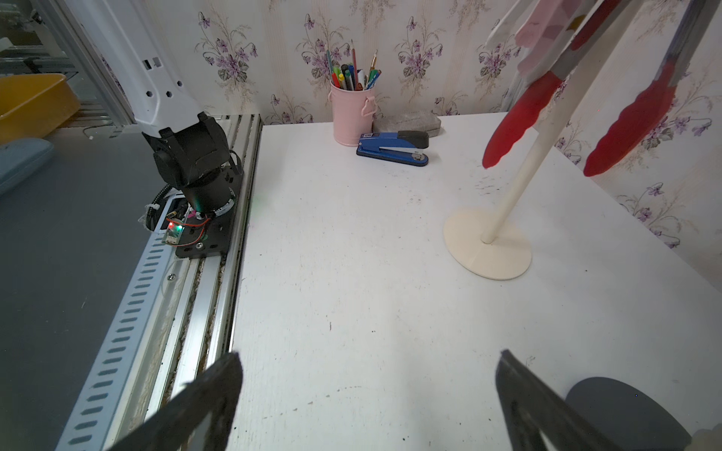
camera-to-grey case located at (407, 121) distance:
60.0cm
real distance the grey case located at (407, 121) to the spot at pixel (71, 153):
70.3cm
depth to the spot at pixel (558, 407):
6.5cm
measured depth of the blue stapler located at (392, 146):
53.3cm
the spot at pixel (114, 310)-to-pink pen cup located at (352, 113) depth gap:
20.7cm
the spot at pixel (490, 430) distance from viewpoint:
26.2cm
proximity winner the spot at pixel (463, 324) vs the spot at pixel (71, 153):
The spot at pixel (463, 324)
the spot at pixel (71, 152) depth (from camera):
50.9cm
